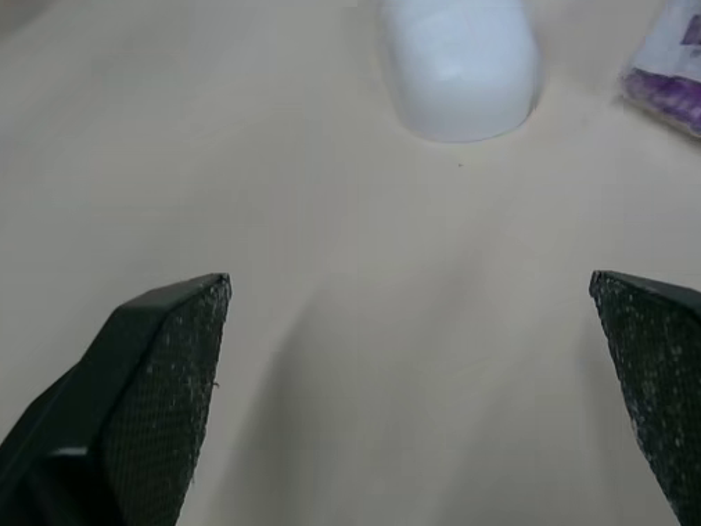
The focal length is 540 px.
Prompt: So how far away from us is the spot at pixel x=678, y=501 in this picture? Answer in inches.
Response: Maybe 3 inches.

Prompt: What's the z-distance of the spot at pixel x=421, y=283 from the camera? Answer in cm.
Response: Around 14 centimetres.

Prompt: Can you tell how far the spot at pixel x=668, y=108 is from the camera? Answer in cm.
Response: 16 centimetres from the camera.

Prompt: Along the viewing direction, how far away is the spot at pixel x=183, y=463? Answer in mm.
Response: 78 millimetres.

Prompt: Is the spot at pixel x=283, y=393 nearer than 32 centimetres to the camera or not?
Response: Yep.

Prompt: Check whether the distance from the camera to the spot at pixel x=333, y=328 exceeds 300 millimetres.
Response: Nope.

